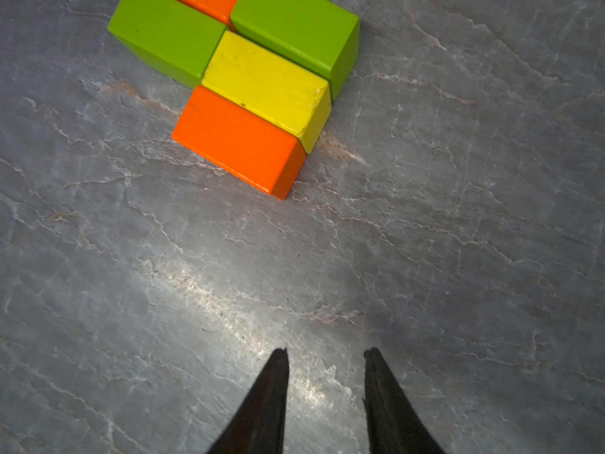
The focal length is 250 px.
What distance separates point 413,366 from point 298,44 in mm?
170

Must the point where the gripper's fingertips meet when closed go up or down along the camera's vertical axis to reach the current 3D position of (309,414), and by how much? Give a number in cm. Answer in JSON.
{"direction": "down", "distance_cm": 5.1}

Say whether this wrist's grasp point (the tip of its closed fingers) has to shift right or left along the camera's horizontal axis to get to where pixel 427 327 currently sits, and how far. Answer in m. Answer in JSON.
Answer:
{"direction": "right", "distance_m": 0.062}

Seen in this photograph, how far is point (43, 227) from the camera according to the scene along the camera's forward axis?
0.179 metres

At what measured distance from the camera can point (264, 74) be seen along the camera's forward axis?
0.127 metres

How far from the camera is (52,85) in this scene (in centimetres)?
18.3

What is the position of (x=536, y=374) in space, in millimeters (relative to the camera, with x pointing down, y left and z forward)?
(74, -127, 129)

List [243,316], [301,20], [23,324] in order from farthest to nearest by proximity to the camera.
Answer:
[23,324], [243,316], [301,20]

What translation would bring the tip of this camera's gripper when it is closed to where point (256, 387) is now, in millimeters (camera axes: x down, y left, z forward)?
(-5, 21, -20)

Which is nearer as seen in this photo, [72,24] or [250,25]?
[250,25]

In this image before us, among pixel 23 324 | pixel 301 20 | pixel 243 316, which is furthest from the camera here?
pixel 23 324

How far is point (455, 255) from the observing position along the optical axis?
138mm

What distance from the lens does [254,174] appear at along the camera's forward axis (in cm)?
12.6

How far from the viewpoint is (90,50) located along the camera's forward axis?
0.180m

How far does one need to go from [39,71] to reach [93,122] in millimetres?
55

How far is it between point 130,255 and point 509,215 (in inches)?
8.95

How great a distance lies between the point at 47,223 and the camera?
0.178 metres

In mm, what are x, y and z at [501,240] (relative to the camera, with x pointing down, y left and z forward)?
(7, -112, 134)

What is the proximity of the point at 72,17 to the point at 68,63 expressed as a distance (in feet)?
0.100

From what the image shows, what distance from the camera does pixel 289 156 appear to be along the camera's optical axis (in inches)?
4.95

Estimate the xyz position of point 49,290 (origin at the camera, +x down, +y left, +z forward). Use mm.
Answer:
(38, 160, 176)

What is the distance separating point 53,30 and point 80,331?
0.621 feet

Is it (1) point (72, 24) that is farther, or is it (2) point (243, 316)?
(1) point (72, 24)

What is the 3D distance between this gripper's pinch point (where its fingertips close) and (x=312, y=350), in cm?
5.6

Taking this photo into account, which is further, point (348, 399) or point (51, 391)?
point (51, 391)

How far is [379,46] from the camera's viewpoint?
5.88 inches

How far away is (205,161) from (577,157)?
0.217m
